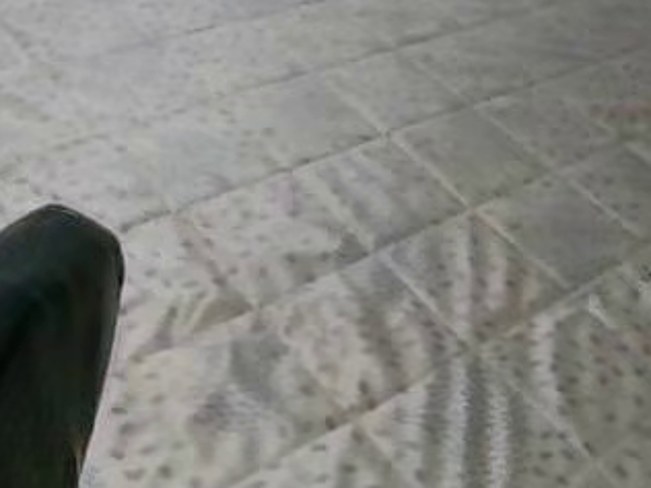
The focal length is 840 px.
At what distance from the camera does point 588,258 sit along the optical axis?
23.89 inches

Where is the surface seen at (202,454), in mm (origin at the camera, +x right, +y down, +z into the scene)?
(-66, 113, 455)

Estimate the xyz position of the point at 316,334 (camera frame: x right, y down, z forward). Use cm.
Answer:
(-0.5, 5.6, 52.1)

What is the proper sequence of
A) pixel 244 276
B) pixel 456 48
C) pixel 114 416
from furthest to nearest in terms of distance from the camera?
pixel 456 48 → pixel 244 276 → pixel 114 416

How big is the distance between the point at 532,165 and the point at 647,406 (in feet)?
0.727

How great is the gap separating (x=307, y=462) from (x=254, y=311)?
0.106 metres

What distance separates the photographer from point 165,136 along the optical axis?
627 millimetres

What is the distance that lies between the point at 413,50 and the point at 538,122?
13.3 centimetres

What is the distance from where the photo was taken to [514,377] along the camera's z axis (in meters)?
0.522

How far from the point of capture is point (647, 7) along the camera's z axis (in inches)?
35.01

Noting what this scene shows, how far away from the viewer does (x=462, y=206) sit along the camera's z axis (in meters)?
0.624

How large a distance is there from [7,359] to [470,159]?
61.5 centimetres

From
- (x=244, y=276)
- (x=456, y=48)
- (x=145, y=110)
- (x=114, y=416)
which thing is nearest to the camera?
(x=114, y=416)

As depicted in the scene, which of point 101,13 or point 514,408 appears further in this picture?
point 101,13

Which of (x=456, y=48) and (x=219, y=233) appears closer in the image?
(x=219, y=233)

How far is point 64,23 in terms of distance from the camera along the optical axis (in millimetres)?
708

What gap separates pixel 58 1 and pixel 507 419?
0.517 meters

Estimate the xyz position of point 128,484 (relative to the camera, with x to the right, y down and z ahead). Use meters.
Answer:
(-0.101, 0.124, 0.438)

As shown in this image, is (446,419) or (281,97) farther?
(281,97)

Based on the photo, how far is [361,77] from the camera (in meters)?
0.717

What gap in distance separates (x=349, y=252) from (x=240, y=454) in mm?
170

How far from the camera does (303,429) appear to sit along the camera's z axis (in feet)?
1.556

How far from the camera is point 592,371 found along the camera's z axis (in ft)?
1.755
